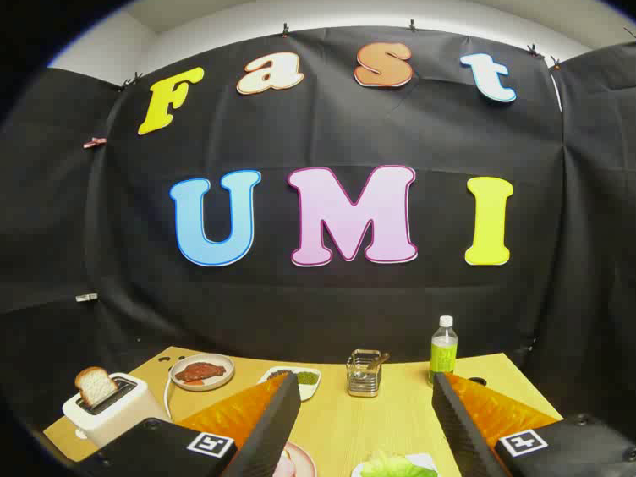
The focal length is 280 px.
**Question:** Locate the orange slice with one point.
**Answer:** Not in view.

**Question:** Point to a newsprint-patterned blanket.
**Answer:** Newsprint-patterned blanket not visible.

**Question:** Give the pixel coordinates of a small white tray.
**Answer:** [425, 460]

**Question:** Estimate depth: the spot at [453, 126]. Use centimetres. Round it. Say it as you would aloud.
**Answer:** Seventy-four centimetres.

**Question:** Please tell me whether the green bottle or the spot at [151, 314] is farther from the camera.
**Answer:** The spot at [151, 314].

